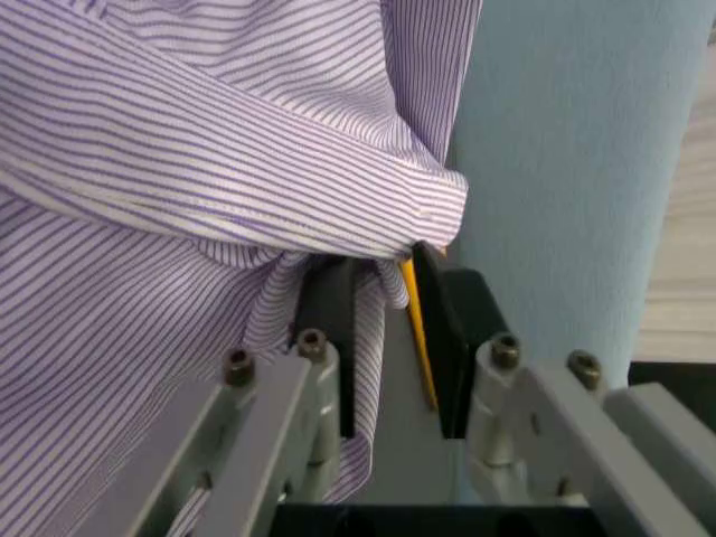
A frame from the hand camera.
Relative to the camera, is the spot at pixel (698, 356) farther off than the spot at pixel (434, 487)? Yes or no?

yes

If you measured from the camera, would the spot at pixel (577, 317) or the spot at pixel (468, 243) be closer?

the spot at pixel (577, 317)

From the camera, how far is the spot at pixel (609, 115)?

344 mm

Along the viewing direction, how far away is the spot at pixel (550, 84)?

384 mm

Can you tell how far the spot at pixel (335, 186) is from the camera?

124 mm

